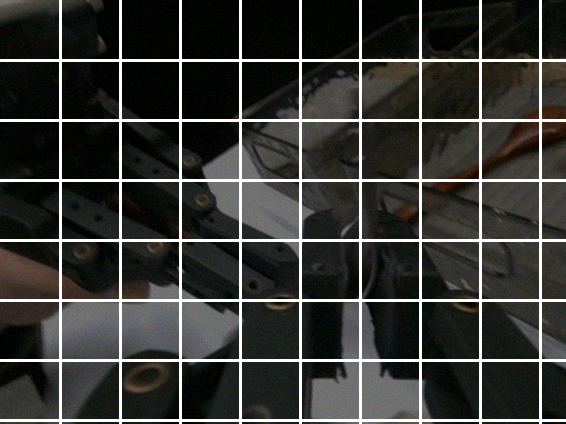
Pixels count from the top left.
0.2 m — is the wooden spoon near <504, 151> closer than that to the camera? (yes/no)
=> No
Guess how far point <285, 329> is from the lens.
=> About 0.06 m
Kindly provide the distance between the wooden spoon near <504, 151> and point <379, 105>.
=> About 0.10 m
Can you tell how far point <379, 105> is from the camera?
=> About 0.29 m
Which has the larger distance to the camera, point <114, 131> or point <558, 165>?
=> Point <558, 165>
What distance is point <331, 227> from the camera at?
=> About 0.09 m
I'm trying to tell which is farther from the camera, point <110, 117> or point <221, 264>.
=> Point <110, 117>
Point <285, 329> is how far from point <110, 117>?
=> About 0.15 m
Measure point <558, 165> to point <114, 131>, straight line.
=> About 0.28 m
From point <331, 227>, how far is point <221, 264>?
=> About 0.05 m
